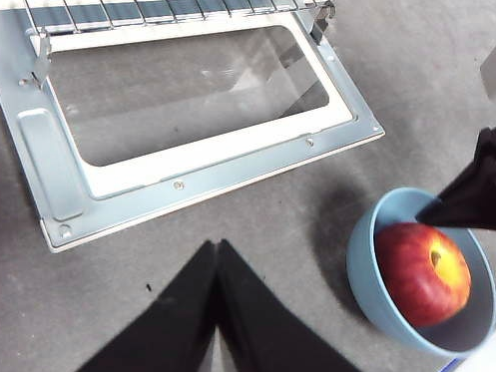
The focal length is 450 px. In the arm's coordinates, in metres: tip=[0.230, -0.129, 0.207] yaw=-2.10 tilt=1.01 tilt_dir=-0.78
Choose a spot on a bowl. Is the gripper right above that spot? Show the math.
Bowl: at (454, 337)
Spot straight below the gripper: (103, 364)
Gap right in the image ≈ 0.232 m
Gap up in the image ≈ 0.022 m
Image right, in the arm's axes = (cos(yaw), sin(yaw)) = (cos(-2.10), sin(-2.10)) = (-0.505, -0.863)
Image up, in the arm's axes = (-sin(yaw), cos(yaw)) = (0.863, -0.505)
Move = gap right * image right + gap up * image up = 0.232 * (-0.505, -0.863) + 0.022 * (0.863, -0.505) = (-0.098, -0.211) m
Goal = tip + move = (0.230, -0.129) + (-0.098, -0.211) = (0.132, -0.340) m
Distance to move = sqrt((-0.098)^2 + (-0.211)^2) = 0.233 m
Lined up (within 0.02 m)? 0.233 >= 0.02, so no
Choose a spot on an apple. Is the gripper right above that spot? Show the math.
Apple: at (425, 274)
Spot straight below the gripper: (103, 364)
Gap right in the image ≈ 0.201 m
Gap up in the image ≈ 0.058 m
Image right, in the arm's axes = (cos(yaw), sin(yaw)) = (cos(-2.10), sin(-2.10)) = (-0.505, -0.863)
Image up, in the arm's axes = (-sin(yaw), cos(yaw)) = (0.863, -0.505)
Move = gap right * image right + gap up * image up = 0.201 * (-0.505, -0.863) + 0.058 * (0.863, -0.505) = (-0.051, -0.203) m
Goal = tip + move = (0.230, -0.129) + (-0.051, -0.203) = (0.179, -0.332) m
Distance to move = sqrt((-0.051)^2 + (-0.203)^2) = 0.209 m
Lined up (within 0.02 m)? 0.209 >= 0.02, so no
